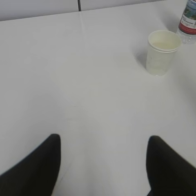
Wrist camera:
Input: Distance from the end of the fingers to the cup seen at (162,52), please. I need it in cm. A rough figure will do.
Output: 35 centimetres
